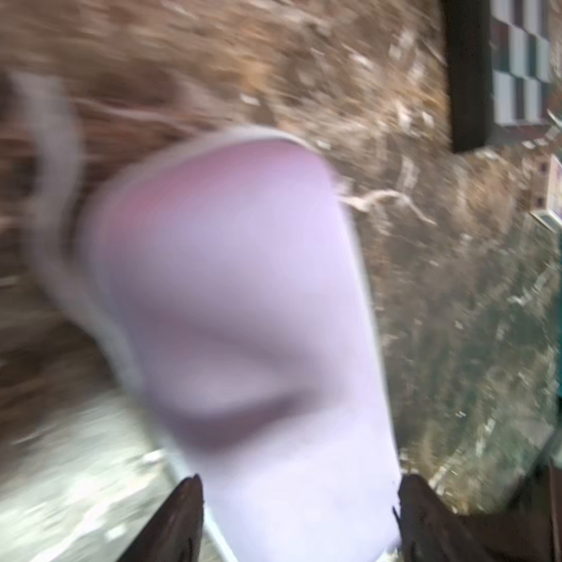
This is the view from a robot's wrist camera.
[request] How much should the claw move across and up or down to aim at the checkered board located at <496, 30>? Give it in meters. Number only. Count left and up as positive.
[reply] (-0.143, +0.136)
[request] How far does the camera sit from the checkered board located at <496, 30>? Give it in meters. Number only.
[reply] 0.244
